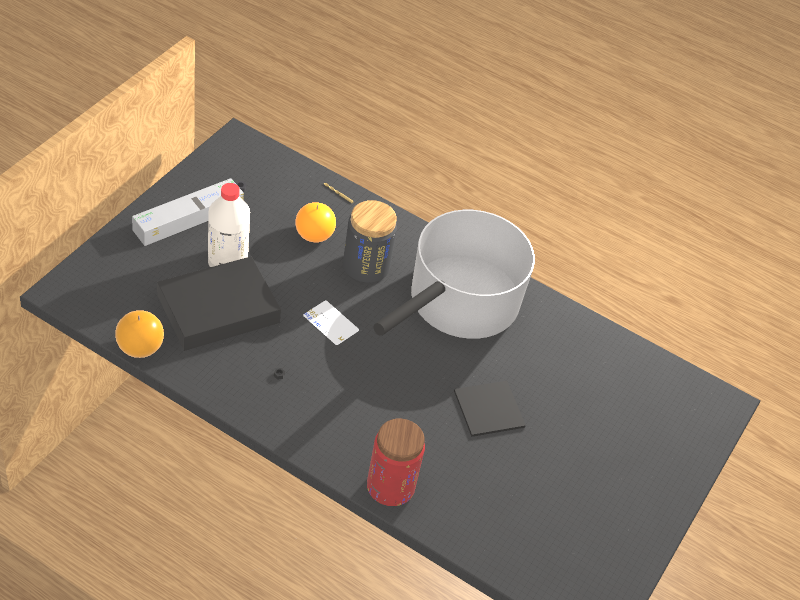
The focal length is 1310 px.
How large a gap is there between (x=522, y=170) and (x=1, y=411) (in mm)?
1613

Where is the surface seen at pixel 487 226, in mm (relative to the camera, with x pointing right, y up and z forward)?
(154, 129, 2301)

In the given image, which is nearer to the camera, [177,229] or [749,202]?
[177,229]

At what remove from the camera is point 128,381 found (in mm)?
2930

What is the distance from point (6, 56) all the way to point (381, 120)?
1.05 metres

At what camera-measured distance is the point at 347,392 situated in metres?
2.13

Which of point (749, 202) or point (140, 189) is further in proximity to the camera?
point (749, 202)

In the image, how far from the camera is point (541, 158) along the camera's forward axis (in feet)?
11.80

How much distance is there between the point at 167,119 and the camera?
2529mm

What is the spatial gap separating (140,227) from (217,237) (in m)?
0.16

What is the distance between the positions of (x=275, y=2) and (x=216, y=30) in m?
0.23

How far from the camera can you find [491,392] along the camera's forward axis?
2159mm

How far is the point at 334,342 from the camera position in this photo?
2.19 m

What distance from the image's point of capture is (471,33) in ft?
12.88

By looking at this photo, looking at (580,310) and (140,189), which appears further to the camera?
(140,189)

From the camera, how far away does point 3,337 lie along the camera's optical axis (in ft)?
7.86

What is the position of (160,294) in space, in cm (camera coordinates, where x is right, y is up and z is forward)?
(-40.1, 0.9, 219.0)
